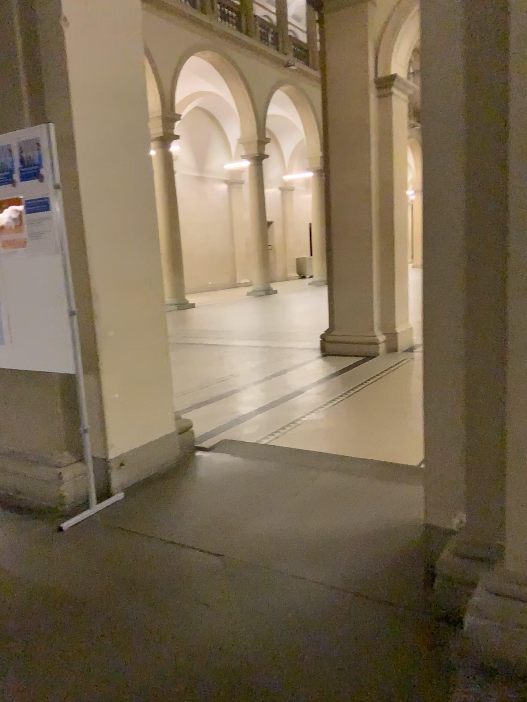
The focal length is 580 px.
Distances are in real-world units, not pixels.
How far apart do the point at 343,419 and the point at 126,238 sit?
208 centimetres

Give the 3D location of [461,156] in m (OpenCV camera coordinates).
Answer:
(0.67, -0.63, 1.96)

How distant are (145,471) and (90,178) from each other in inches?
65.1

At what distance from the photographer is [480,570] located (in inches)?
76.6

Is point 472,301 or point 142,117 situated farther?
point 142,117

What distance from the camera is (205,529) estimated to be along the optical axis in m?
2.76

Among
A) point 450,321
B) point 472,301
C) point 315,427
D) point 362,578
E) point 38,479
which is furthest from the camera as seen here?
point 315,427

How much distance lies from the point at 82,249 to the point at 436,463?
196 cm

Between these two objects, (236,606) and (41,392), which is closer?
(236,606)

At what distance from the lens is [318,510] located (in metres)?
2.89

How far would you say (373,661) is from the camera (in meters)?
1.82

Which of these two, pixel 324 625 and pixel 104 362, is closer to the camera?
pixel 324 625

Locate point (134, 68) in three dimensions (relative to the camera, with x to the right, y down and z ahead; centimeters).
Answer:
(-69, -149, 317)

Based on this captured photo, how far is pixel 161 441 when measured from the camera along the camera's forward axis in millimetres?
3514

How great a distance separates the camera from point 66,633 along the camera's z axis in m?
2.02

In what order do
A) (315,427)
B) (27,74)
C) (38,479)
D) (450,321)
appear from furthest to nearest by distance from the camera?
(315,427), (38,479), (27,74), (450,321)

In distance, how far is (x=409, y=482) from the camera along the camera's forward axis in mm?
3170

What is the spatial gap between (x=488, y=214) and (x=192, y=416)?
9.96ft

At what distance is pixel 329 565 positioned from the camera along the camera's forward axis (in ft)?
7.82

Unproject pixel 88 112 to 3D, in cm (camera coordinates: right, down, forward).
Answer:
(-90, -119, 299)

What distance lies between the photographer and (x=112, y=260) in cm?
314

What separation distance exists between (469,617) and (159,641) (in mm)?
1015

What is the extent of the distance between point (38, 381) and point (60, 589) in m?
1.31
